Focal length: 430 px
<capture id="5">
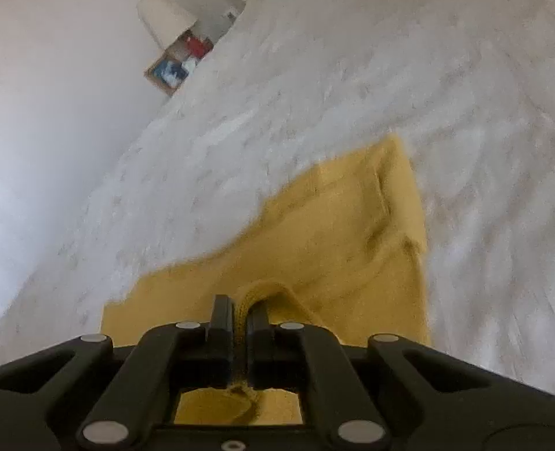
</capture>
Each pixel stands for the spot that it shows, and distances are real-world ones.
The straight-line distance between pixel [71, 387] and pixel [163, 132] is 93.6 cm.
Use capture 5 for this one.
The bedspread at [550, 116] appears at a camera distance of 27.4 cm.
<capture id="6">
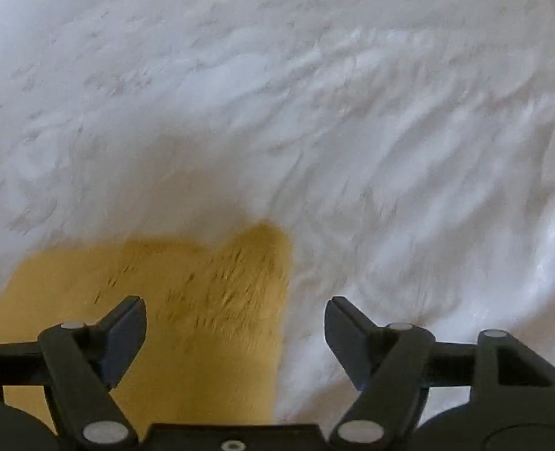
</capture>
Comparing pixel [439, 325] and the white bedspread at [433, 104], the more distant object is the white bedspread at [433, 104].
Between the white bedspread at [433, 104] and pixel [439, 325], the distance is 16.8 cm.
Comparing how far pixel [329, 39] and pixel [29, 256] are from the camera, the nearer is pixel [29, 256].
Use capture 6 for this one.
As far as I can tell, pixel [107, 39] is 62.9 cm from the camera.
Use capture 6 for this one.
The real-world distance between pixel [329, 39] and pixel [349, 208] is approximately 21.7 cm.
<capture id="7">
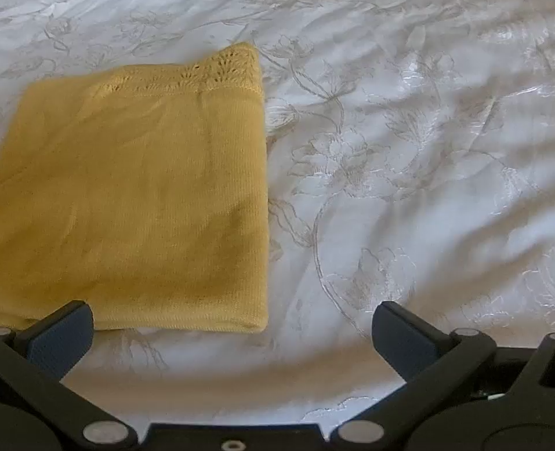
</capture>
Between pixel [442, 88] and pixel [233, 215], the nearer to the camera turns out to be pixel [233, 215].
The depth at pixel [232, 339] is 23.6 cm.
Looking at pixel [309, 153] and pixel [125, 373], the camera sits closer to pixel [125, 373].
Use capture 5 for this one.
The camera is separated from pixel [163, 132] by 94.3 cm.
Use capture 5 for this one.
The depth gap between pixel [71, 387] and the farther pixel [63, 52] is 135.3 cm.
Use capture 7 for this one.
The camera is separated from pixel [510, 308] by 23.5 cm.
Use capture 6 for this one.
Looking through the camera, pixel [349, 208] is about 24.8 cm away.
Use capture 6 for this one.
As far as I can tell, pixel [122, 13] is 69.6 cm from the camera.
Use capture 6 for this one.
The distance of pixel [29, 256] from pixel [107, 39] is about 48.2 cm.
